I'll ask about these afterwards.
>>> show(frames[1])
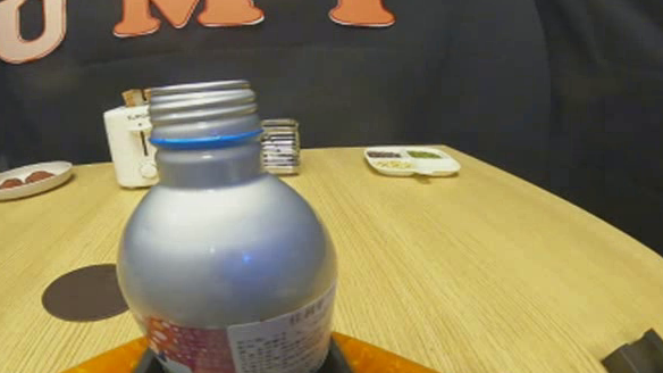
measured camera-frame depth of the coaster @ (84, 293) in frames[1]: 27.1 centimetres
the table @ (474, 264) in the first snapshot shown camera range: 37.1 centimetres
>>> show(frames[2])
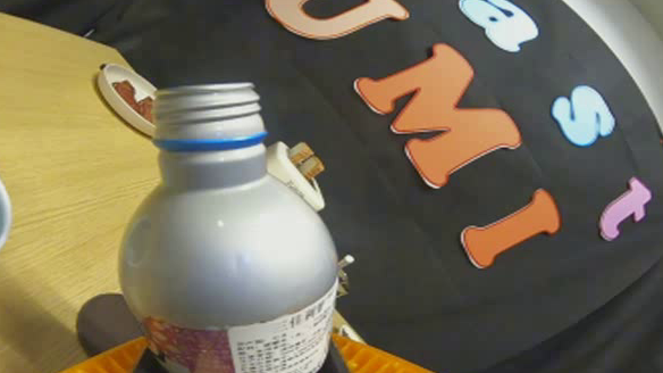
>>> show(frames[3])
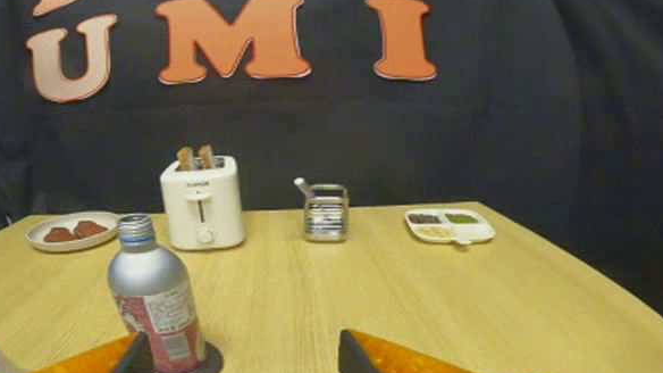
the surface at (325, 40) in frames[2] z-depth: 83.3 centimetres
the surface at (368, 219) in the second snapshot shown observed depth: 85.7 centimetres
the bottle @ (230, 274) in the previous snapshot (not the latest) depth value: 8.7 centimetres
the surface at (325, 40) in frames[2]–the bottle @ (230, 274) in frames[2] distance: 86.3 centimetres
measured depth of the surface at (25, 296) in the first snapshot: 24.5 centimetres
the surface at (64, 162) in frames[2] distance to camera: 34.6 centimetres
